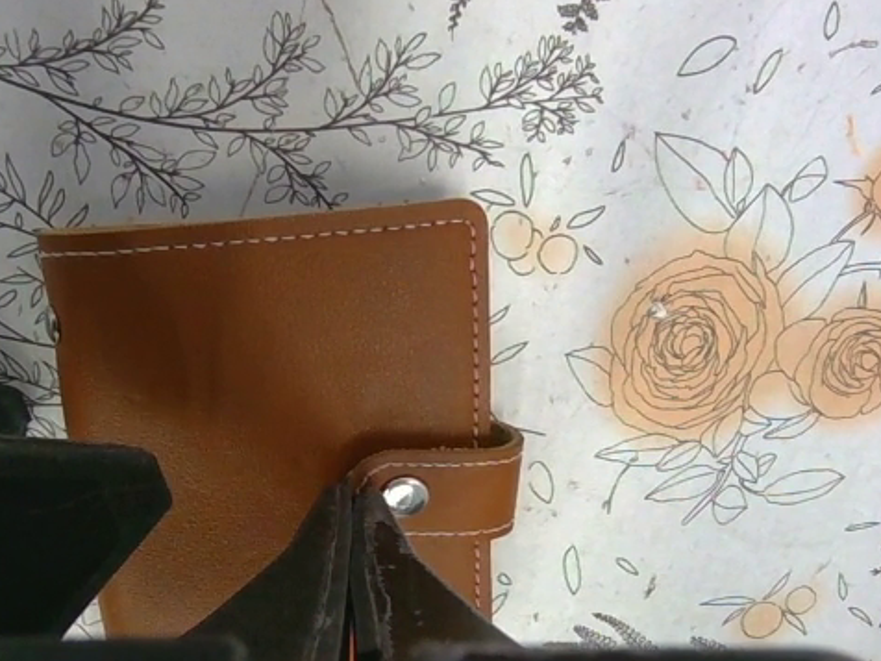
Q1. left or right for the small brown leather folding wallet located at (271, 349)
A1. The answer is left.

